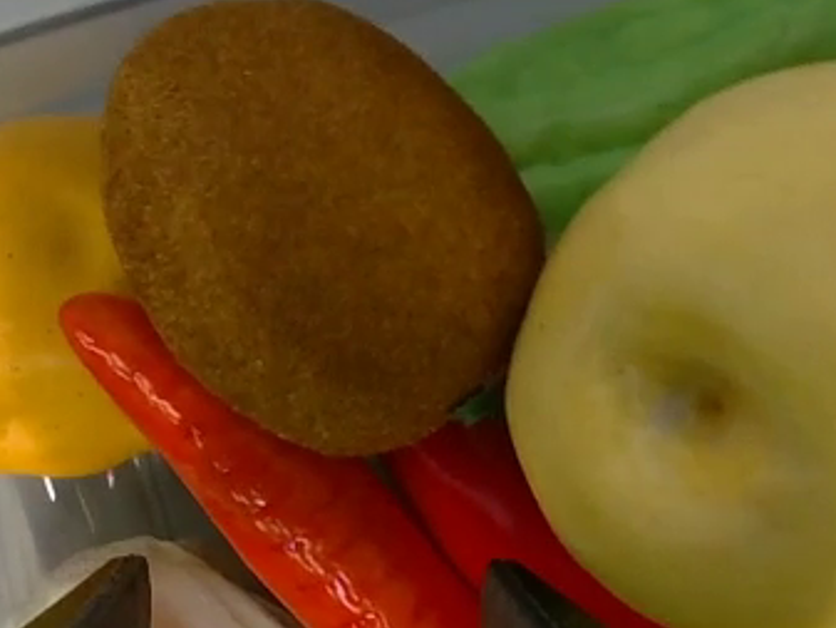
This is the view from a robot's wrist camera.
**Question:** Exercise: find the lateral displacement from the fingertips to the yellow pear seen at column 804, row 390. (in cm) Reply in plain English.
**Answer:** To line the gripper up with the yellow pear seen at column 804, row 390, it needs to move 5.2 cm to the right.

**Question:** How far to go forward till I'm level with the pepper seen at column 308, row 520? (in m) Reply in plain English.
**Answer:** In the pointing direction, the distance still to close between the jaws and the pepper seen at column 308, row 520 is 0.013 m.

